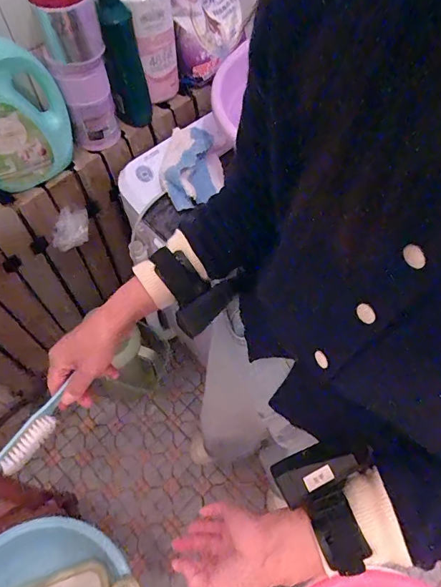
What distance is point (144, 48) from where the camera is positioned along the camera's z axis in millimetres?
729

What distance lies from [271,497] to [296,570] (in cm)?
82.5

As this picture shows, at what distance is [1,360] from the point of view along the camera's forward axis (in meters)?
0.849

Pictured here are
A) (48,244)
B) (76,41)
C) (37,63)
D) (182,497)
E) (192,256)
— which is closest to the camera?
(192,256)

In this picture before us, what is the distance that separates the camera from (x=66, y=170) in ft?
2.374

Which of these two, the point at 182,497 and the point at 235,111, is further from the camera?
the point at 182,497

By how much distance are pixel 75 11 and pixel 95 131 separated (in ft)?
0.666

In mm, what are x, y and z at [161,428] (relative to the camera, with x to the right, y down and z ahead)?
(-173, 394, 1206)

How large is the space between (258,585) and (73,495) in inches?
38.36

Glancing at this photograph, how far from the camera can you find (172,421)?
3.969ft

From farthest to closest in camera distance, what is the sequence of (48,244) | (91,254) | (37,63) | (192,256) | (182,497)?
1. (182,497)
2. (91,254)
3. (48,244)
4. (37,63)
5. (192,256)

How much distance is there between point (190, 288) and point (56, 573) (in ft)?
2.253

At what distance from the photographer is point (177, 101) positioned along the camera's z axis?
0.839 m

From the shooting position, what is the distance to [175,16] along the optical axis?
29.15 inches

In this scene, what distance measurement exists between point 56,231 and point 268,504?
2.856 feet

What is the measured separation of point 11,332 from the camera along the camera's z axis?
813mm

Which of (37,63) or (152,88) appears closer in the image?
(37,63)

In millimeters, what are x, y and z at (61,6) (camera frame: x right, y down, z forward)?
(-223, -401, 543)

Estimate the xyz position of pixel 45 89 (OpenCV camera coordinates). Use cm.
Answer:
(-26.8, -31.3, 60.2)

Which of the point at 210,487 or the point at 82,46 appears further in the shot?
the point at 210,487

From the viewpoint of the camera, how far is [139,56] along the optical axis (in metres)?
0.734

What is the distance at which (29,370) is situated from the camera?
0.914 m

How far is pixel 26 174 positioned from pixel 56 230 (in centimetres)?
11.6
